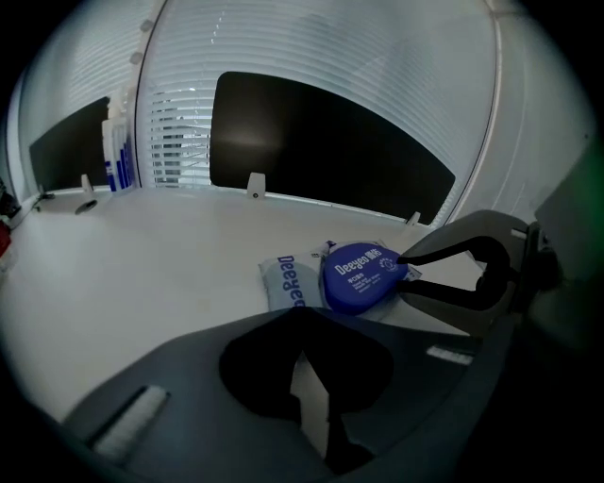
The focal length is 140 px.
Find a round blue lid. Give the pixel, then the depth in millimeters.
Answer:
[363, 275], 133 millimeters

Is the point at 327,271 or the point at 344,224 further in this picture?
the point at 344,224

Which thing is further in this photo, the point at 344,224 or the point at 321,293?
the point at 344,224

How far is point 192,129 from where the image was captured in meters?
0.211

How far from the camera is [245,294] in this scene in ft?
0.443

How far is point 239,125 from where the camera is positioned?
0.216 meters

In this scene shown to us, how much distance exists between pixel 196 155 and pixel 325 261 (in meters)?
0.351

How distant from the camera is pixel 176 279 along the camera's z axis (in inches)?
4.85

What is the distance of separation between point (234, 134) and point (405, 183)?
0.457 meters

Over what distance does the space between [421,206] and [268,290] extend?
0.565 metres

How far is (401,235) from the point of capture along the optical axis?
0.350 metres

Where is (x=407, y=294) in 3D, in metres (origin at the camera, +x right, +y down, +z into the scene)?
(0.088, 0.046, 0.100)

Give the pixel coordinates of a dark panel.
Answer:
(321, 150)

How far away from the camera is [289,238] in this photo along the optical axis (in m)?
0.228

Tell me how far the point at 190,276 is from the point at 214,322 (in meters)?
0.062

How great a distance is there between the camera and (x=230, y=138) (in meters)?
0.227

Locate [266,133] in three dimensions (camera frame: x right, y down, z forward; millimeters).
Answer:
(-70, -209, 236)

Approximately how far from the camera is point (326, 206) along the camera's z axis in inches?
14.54
